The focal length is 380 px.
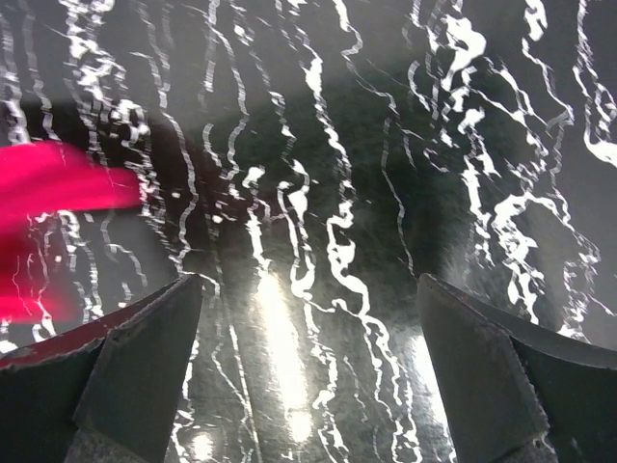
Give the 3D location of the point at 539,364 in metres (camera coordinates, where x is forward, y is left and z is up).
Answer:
(0.070, -0.043, -0.024)

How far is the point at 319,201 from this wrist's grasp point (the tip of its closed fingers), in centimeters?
18.9

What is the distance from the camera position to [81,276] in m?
0.388

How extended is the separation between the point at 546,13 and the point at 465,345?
12.05 inches

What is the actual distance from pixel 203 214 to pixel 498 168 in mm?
260

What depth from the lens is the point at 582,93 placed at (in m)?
0.285

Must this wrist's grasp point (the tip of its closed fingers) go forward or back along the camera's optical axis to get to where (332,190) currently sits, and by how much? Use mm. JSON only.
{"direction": "forward", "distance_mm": 180}

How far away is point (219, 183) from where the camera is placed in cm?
35.2

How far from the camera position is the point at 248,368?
353mm

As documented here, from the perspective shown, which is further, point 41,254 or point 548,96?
point 41,254

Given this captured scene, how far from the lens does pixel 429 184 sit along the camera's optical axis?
0.311 m

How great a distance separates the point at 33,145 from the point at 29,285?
150 mm

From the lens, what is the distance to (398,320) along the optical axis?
12.64 inches

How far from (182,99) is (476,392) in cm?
35.1

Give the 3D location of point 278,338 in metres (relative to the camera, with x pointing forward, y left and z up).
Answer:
(0.345, 0.031, -0.093)

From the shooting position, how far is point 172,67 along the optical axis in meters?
0.358

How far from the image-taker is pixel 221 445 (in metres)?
0.362

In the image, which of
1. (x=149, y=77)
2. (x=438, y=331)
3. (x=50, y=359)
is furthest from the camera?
(x=149, y=77)

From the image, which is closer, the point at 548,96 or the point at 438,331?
the point at 438,331

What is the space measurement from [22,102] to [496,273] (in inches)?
19.55

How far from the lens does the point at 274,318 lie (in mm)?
345

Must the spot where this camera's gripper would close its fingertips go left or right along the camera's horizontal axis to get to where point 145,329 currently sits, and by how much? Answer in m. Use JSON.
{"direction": "left", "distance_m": 0.043}

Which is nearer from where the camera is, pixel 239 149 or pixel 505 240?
pixel 505 240

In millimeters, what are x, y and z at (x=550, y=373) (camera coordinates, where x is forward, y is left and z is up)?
(67, -43, -25)

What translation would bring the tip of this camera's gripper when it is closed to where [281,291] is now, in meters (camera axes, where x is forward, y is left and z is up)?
(0.193, 0.026, -0.031)

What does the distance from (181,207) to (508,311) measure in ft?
0.991

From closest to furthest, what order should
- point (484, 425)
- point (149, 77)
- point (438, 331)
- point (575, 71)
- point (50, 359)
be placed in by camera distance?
point (50, 359), point (484, 425), point (438, 331), point (575, 71), point (149, 77)
